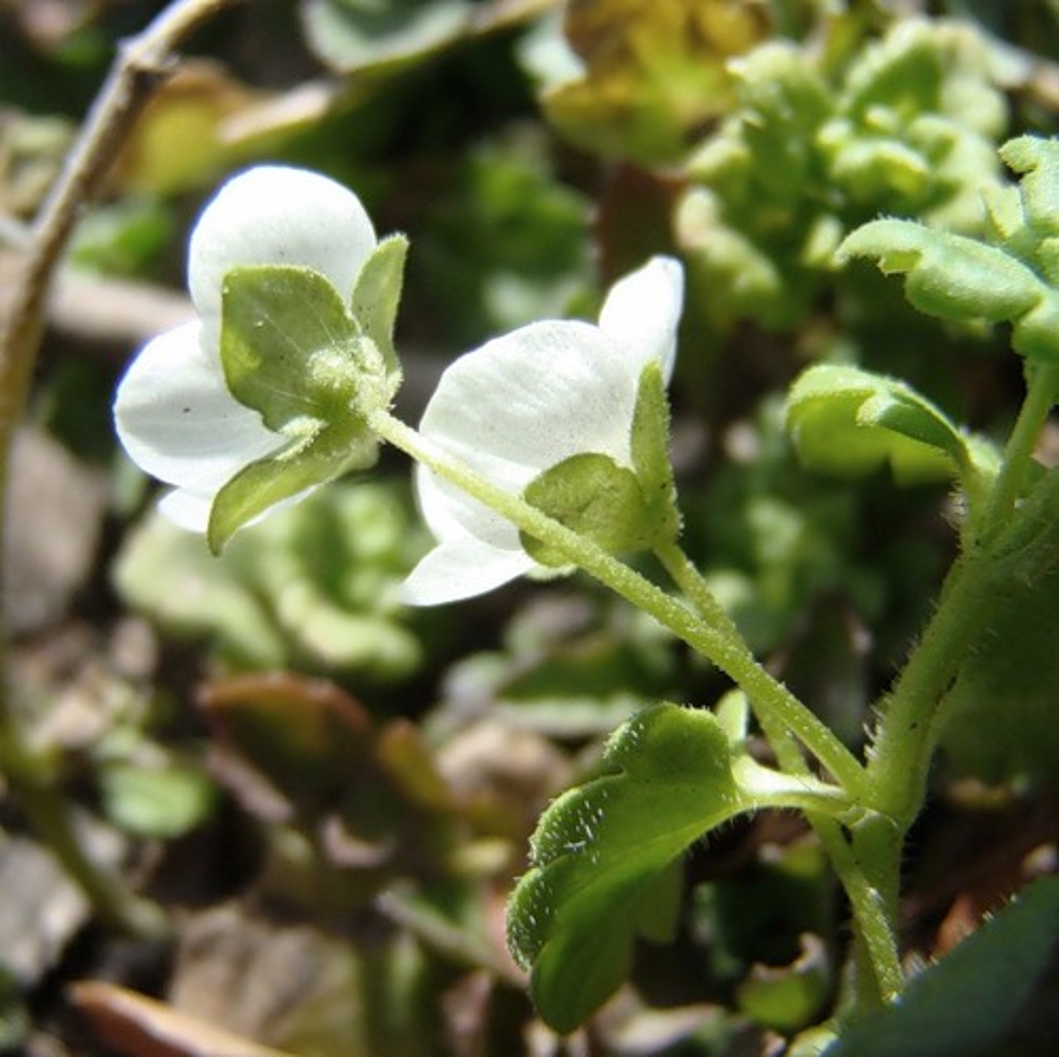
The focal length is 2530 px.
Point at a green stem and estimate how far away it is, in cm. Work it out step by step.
Position in the image: (640, 598)
Endpoints: (378, 411), (860, 767)
Size in pixels = sqrt((860 - 378)^2 + (767 - 411)^2) = 599 px
Physical size ≈ 1.3 cm
Distance from the camera = focal length * physical size / size in pixels = 2530 * 1.3 / 599 = 5.5 cm
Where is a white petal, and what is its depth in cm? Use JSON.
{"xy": [534, 401], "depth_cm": 5.7}
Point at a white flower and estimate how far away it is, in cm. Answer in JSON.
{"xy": [187, 356], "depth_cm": 5.9}
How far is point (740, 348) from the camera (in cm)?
8.3
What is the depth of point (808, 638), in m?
0.071
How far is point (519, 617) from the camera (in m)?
0.083
